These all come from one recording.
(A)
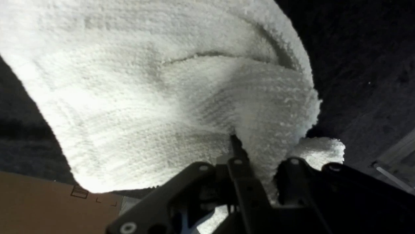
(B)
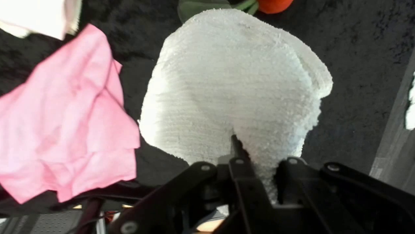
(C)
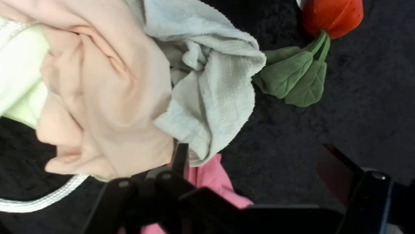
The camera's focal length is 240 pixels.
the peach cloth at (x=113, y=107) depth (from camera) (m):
0.237
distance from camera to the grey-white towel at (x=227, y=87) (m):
0.292
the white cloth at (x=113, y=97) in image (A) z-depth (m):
0.157
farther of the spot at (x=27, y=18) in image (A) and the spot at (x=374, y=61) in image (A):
spot at (x=374, y=61) in image (A)
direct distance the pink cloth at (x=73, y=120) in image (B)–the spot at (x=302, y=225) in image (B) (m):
0.355
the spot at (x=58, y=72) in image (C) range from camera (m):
0.226
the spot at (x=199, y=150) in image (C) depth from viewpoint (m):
0.280
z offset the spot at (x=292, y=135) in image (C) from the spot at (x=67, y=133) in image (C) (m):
0.156
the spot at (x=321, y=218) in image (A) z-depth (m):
0.080
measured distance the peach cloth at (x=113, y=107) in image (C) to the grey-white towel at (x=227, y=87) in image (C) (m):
0.133
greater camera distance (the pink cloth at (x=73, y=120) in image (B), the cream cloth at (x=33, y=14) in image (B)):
pink cloth
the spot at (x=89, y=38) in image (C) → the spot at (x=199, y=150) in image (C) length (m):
0.163
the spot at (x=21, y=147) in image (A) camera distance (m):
0.184
